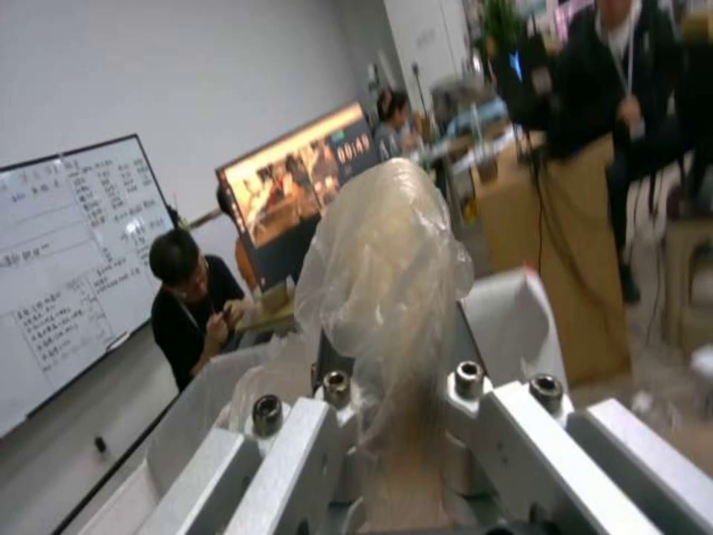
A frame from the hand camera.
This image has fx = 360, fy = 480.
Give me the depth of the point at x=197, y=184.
I'd say 2.73 m.
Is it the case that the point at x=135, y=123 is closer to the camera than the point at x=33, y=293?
No
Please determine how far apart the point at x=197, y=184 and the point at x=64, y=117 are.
Estimated: 0.86 m.
